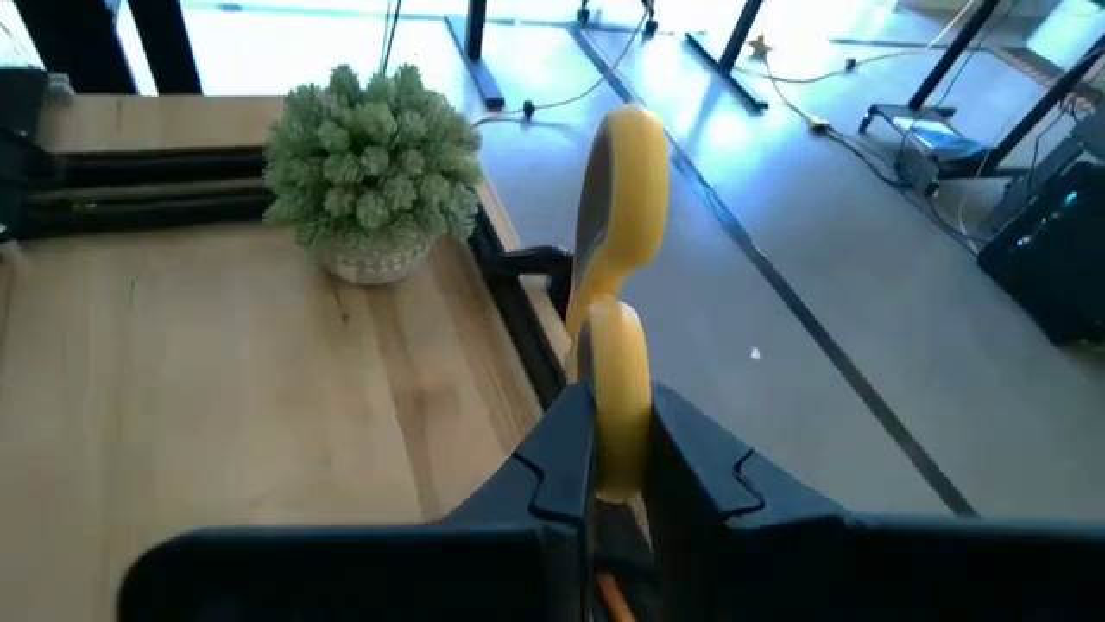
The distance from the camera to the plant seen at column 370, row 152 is 34 cm.
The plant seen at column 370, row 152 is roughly 13 cm across.
